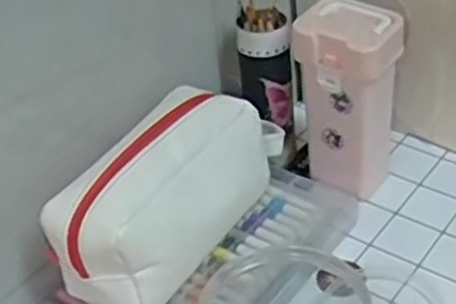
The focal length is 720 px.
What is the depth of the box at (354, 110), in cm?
66.1
